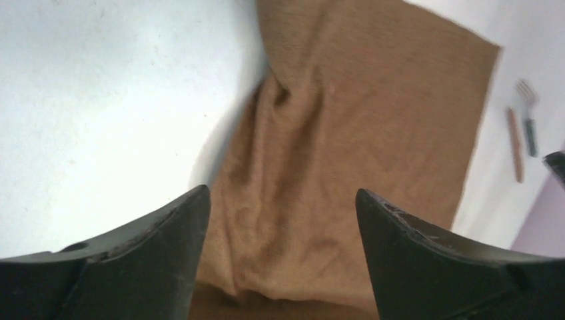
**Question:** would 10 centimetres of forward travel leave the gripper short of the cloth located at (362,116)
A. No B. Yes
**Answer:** B

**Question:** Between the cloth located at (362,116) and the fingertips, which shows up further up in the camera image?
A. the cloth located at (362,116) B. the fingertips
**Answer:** A

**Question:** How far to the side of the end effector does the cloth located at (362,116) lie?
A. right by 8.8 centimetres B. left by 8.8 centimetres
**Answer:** A

